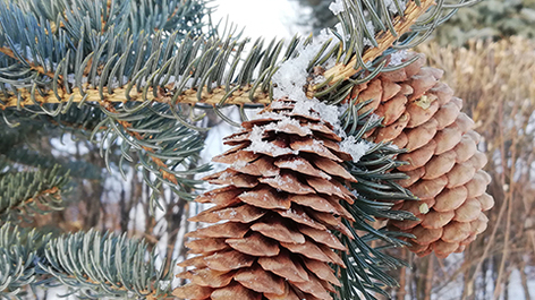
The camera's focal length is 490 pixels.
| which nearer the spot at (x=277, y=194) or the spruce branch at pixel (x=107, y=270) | The spot at (x=277, y=194). |
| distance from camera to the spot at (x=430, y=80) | 8 in. |
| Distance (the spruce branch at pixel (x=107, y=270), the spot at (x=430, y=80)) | 6 in. |
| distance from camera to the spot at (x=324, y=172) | 7 in. |
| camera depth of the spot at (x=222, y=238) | 7 in. |
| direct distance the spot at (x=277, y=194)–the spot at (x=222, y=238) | 1 in. |
